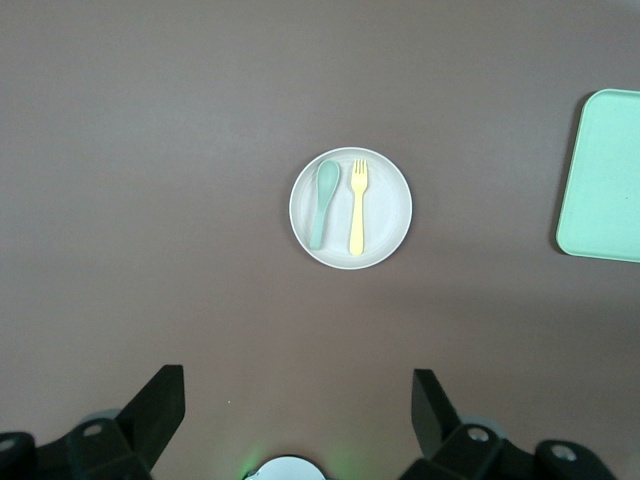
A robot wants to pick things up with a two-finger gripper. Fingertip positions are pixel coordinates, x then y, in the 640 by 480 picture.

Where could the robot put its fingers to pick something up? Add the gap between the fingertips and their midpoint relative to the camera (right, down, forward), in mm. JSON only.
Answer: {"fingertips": [[290, 233], [333, 215]], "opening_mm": 80, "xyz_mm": [-19, -34, 658]}

